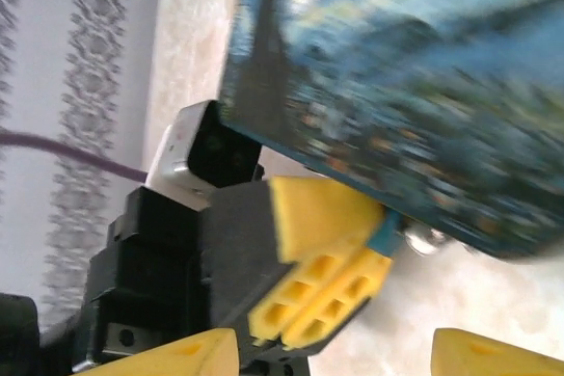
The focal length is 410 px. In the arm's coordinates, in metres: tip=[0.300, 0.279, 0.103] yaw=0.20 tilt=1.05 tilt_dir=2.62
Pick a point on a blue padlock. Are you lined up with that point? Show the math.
Blue padlock: at (384, 235)
Going straight down, the gripper lands at: (535, 313)
Gap right in the image ~ -0.025 m
Gap up in the image ~ 0.029 m
Image right, in the arm's axes = (cos(yaw), sin(yaw)) = (cos(0.20), sin(0.20)) = (0.980, 0.199)
Image up, in the arm's axes = (-sin(yaw), cos(yaw)) = (-0.199, 0.980)
Move = gap right * image right + gap up * image up = -0.025 * (0.980, 0.199) + 0.029 * (-0.199, 0.980) = (-0.030, 0.023) m
New position = tip + move = (0.300, 0.279) + (-0.030, 0.023) = (0.270, 0.302) m
Length of the move = sqrt((-0.030)**2 + 0.023**2) = 0.038 m
Lined up (within 0.02 m)? 0.038 >= 0.02, so no
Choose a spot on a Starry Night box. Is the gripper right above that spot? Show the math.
Starry Night box: at (436, 77)
Going straight down, the gripper lands at: (535, 313)
Gap right in the image ~ 0.019 m (measured parallel to the ground, though from here the point appears left of the landing spot)
Gap up in the image ~ 0.063 m
Image right, in the arm's axes = (cos(yaw), sin(yaw)) = (cos(0.20), sin(0.20)) = (0.980, 0.199)
Image up, in the arm's axes = (-sin(yaw), cos(yaw)) = (-0.199, 0.980)
Move = gap right * image right + gap up * image up = 0.019 * (0.980, 0.199) + 0.063 * (-0.199, 0.980) = (0.006, 0.066) m
New position = tip + move = (0.300, 0.279) + (0.006, 0.066) = (0.306, 0.345) m
Length of the move = sqrt(0.006**2 + 0.066**2) = 0.066 m
Lined up (within 0.02 m)? 0.066 >= 0.02, so no
